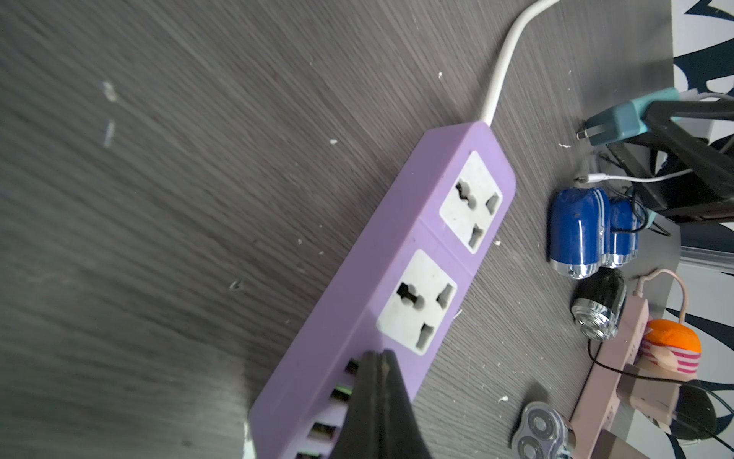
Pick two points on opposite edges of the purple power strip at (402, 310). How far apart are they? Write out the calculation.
True size ≈ 5.1 cm
Edge pixels: (338, 270), (444, 336)
Size in the image = √((444 − 338)² + (336 − 270)²) = 125 px
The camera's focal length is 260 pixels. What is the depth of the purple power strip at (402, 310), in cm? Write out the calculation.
Depth = focal length × true size / size in the image = 260 × 5.1 / 125 = 10.6 cm
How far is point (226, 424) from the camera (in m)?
0.097
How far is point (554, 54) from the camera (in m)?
0.198
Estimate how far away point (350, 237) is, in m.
0.118
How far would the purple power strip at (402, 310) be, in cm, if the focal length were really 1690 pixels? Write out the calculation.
Depth = focal length × true size / size in the image = 1690 × 5.1 / 125 = 69.0 cm
